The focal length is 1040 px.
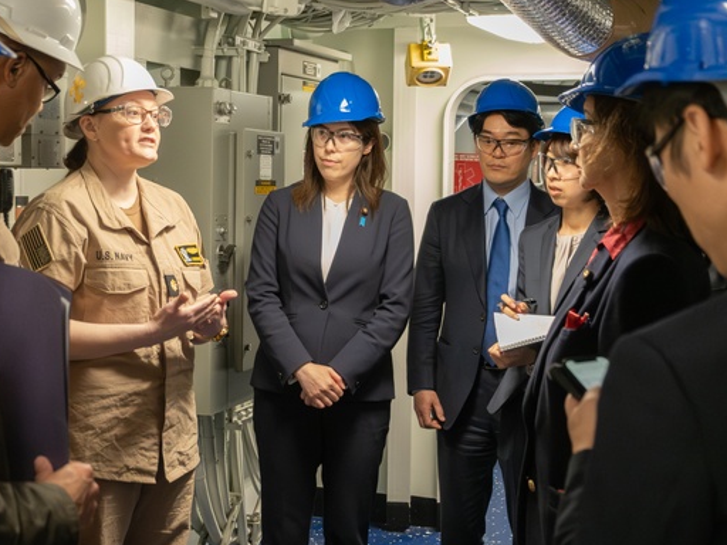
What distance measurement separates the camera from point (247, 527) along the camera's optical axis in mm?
4013

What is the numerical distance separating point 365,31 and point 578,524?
13.7ft

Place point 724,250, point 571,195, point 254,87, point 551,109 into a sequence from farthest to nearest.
point 551,109 > point 254,87 > point 571,195 > point 724,250

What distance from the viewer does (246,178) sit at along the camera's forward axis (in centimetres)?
378

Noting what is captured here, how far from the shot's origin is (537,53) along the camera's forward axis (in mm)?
4733

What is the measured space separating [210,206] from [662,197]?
2043mm

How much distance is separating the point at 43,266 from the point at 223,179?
4.14ft

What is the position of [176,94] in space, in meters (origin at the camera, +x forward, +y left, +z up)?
(3.54, 0.65, 0.62)

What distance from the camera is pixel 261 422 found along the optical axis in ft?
10.1

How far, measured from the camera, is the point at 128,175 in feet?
8.84

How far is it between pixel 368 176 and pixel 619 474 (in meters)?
2.33

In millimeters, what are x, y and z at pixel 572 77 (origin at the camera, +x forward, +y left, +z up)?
(4818, -935, 884)

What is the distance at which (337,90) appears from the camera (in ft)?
10.5

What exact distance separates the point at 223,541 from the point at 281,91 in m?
1.79

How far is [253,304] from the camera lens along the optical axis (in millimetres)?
3137

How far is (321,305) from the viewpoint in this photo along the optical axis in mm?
3145

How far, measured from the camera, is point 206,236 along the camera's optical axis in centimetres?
355

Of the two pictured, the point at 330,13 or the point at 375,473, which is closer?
the point at 375,473

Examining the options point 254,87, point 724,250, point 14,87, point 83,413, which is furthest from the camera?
point 254,87

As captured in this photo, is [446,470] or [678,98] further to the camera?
[446,470]

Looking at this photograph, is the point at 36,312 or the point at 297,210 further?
the point at 297,210

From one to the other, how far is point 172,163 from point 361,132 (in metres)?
0.75

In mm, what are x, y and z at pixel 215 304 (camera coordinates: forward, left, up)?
(2440, 353, -76)
